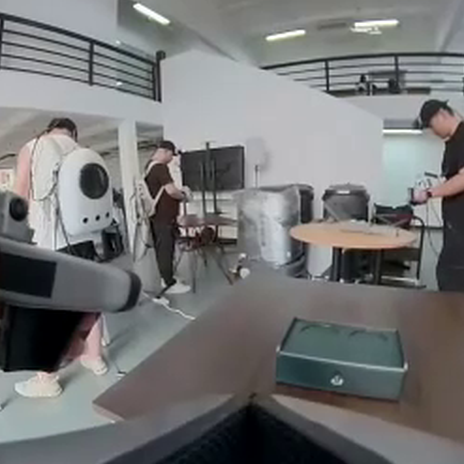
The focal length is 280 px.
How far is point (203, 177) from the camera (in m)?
4.59
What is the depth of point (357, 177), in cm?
384.4
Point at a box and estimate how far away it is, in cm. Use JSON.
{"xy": [340, 359], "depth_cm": 49.8}
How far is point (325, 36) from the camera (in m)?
6.51
